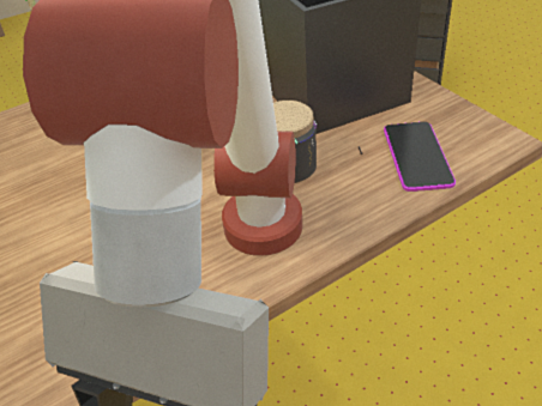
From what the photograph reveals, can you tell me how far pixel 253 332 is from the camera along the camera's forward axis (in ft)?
1.054

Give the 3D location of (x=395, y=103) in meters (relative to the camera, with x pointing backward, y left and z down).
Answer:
(-0.998, -0.212, -0.170)

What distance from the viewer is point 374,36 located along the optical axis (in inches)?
35.05

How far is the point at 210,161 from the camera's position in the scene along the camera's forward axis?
933mm

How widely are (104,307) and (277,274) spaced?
422 mm

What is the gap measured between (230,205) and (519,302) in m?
1.331

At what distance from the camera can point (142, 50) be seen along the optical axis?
0.274 metres

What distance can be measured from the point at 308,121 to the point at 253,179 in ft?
0.545

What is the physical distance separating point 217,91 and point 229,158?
40.2 cm

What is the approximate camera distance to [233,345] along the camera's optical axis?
31.4cm

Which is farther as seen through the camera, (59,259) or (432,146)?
(432,146)

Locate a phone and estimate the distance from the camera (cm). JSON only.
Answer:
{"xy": [419, 157], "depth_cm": 89.1}

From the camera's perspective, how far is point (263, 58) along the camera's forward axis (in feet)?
1.861

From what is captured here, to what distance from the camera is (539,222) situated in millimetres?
2045

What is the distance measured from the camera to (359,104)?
96.4 centimetres

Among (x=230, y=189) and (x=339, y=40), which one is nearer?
(x=230, y=189)

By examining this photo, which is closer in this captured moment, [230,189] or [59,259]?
[230,189]

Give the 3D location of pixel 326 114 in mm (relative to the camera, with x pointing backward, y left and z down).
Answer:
(-947, -90, -144)
